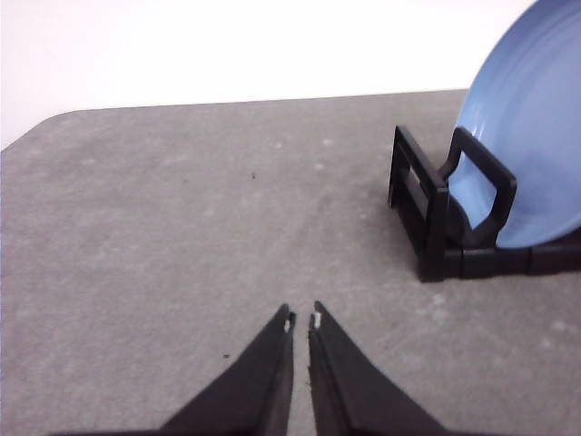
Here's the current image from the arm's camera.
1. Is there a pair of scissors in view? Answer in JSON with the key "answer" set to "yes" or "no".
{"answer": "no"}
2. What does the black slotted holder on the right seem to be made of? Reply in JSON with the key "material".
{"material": "plastic"}
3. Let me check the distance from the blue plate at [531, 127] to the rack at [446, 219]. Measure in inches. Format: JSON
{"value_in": 5.1}
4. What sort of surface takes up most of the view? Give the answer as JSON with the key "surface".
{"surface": "a flat, grey-brown tabletop with small specks"}
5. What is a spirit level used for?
It is used to check whether a surface is perfectly horizontal or vertical.
